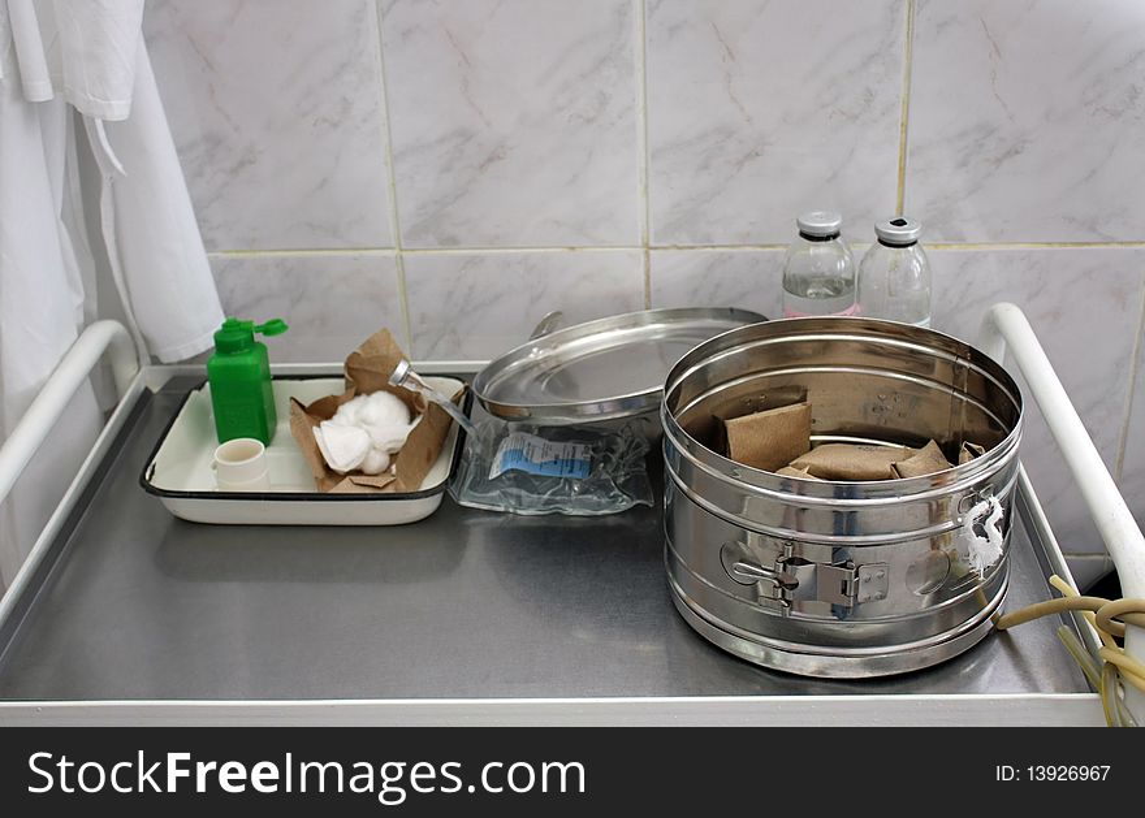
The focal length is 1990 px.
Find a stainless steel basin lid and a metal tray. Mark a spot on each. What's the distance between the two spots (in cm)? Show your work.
Stainless steel basin lid: at (599, 364), depth ≈ 140.8 cm
Metal tray: at (285, 470), depth ≈ 142.8 cm
Difference in the image plane ≈ 23.7 cm
Depth difference = 142.8 - 140.8 = 2.0 cm
Straight-line distance = √(difference in the image plane² + depth difference²) = √(23.7² + 2.0²) = 23.8 cm
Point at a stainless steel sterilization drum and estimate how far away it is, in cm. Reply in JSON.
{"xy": [838, 531], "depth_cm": 114.7}
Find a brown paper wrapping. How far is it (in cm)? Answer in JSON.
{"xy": [367, 382], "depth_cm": 143.4}
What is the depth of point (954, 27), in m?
1.375
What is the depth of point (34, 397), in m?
1.384
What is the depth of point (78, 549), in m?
1.352
